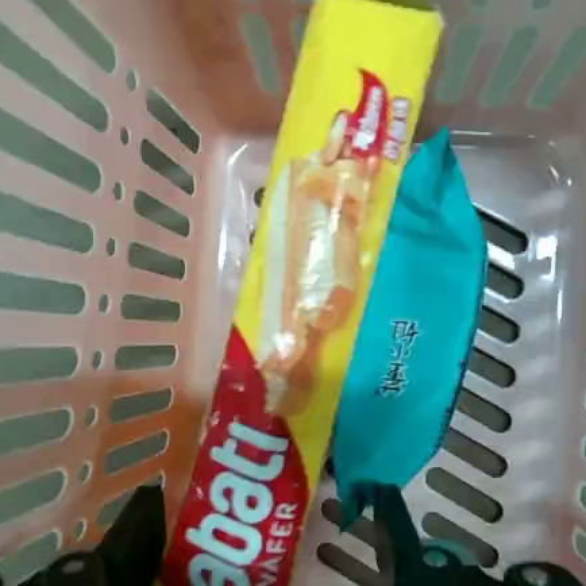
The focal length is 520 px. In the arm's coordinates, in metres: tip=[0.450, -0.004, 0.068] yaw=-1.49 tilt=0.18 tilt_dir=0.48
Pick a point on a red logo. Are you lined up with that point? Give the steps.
Red logo: at (258, 465)
Spot straight below the gripper: (271, 501)
Offset right in the picture ≈ 0.003 m
Offset up in the picture ≈ 0.020 m
Picture right, in the arm's axes = (cos(yaw), sin(yaw)) = (cos(-1.49), sin(-1.49)) = (0.081, -0.997)
Picture up, in the arm's axes = (-sin(yaw), cos(yaw)) = (0.997, 0.081)
Move = offset right · picture right + offset up · picture up = 0.003 · (0.081, -0.997) + 0.020 · (0.997, 0.081) = (0.020, -0.001) m
Target = tip + move = (0.450, -0.004) + (0.020, -0.001) = (0.470, -0.005) m
Length of the move = √(0.020² + (-0.001)²) = 0.02002 m
Lined up (within 0.02 m)? 0.02002 ≥ 0.02, so no
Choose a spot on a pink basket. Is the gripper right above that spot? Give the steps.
Pink basket: at (43, 262)
Spot straight below the gripper: (271, 501)
Offset right in the picture ≈ -0.048 m
Offset up in the picture ≈ 0.066 m
Picture right, in the arm's axes = (cos(yaw), sin(yaw)) = (cos(-1.49), sin(-1.49)) = (0.081, -0.997)
Picture up, in the arm's axes = (-sin(yaw), cos(yaw)) = (0.997, 0.081)
Move = offset right · picture right + offset up · picture up = -0.048 · (0.081, -0.997) + 0.066 · (0.997, 0.081) = (0.062, 0.053) m
Target = tip + move = (0.450, -0.004) + (0.062, 0.053) = (0.512, 0.049) m
Length of the move = √(0.062² + 0.053²) = 0.082 m
Lined up (within 0.02 m)? 0.082 ≥ 0.02, so no
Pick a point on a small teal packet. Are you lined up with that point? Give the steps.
Small teal packet: at (413, 317)
Spot straight below the gripper: (271, 501)
Offset right in the picture ≈ 0.045 m
Offset up in the picture ≈ 0.055 m
Picture right, in the arm's axes = (cos(yaw), sin(yaw)) = (cos(-1.49), sin(-1.49)) = (0.081, -0.997)
Picture up, in the arm's axes = (-sin(yaw), cos(yaw)) = (0.997, 0.081)
Move = offset right · picture right + offset up · picture up = 0.045 · (0.081, -0.997) + 0.055 · (0.997, 0.081) = (0.058, -0.040) m
Target = tip + move = (0.450, -0.004) + (0.058, -0.040) = (0.508, -0.044) m
Length of the move = √(0.058² + (-0.040)²) = 0.070 m
Lined up (within 0.02 m)? 0.070 ≥ 0.02, so no
